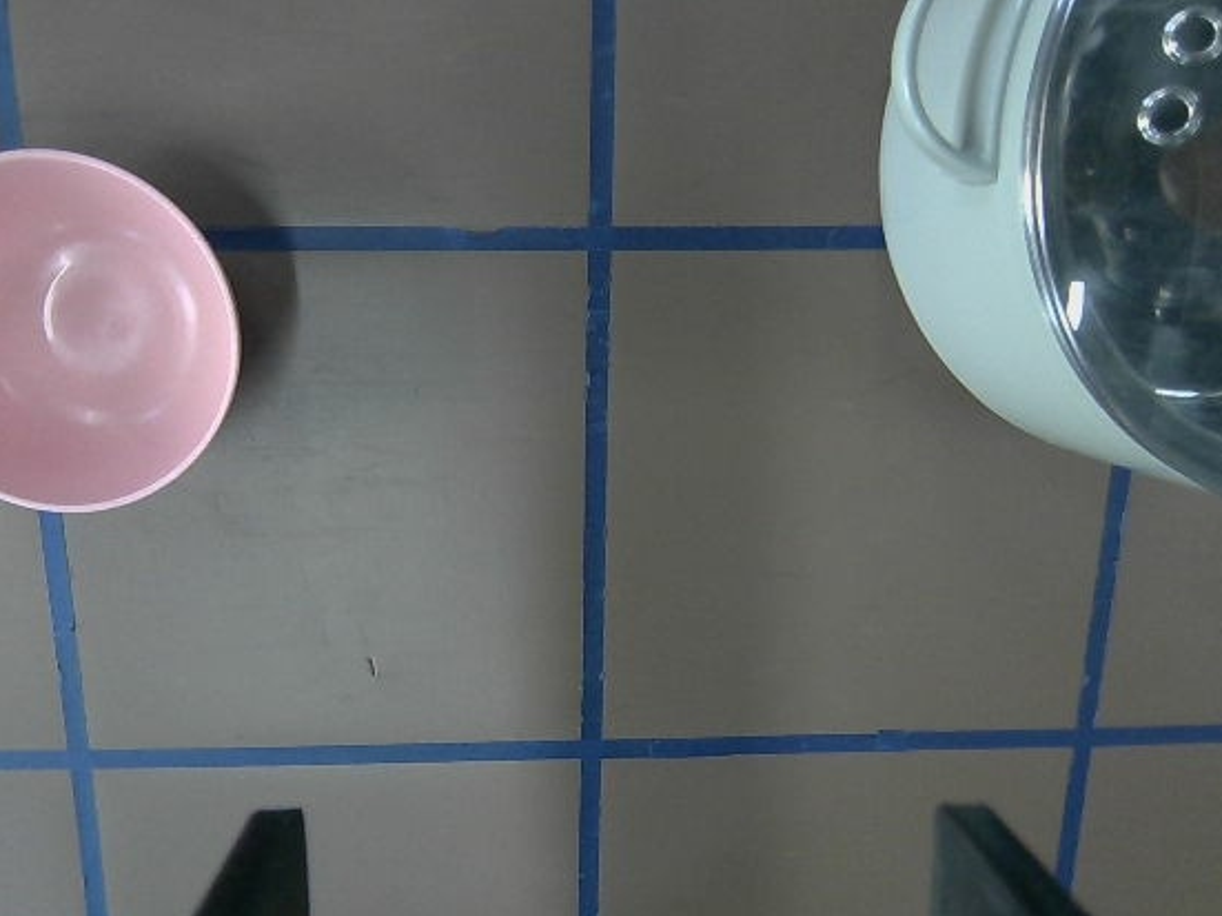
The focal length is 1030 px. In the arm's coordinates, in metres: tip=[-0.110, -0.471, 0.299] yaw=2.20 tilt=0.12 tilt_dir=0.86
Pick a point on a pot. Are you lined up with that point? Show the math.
Pot: at (1056, 169)
Where the gripper would land: (542, 442)
Offset right in the image ≈ 0.152 m
Offset up in the image ≈ 0.108 m
Image right, in the arm's axes = (cos(yaw), sin(yaw)) = (cos(2.20), sin(2.20)) = (-0.589, 0.808)
Image up, in the arm's axes = (-sin(yaw), cos(yaw)) = (-0.808, -0.589)
Move = offset right × image right + offset up × image up = 0.152 × (-0.589, 0.808) + 0.108 × (-0.808, -0.589) = (-0.177, 0.059) m
Target = tip + move = (-0.110, -0.471) + (-0.177, 0.059) = (-0.287, -0.412) m
Distance to move = √((-0.177)² + 0.059²) = 0.187 m
Lined up (within 0.02 m)? 0.187 ≥ 0.02, so no
